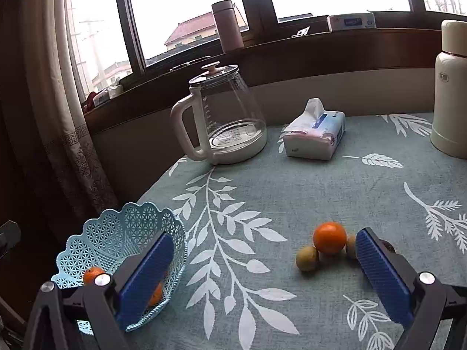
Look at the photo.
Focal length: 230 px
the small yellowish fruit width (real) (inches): 1.0
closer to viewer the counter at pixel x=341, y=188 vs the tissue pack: counter
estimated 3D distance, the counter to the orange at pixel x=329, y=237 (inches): 4.5
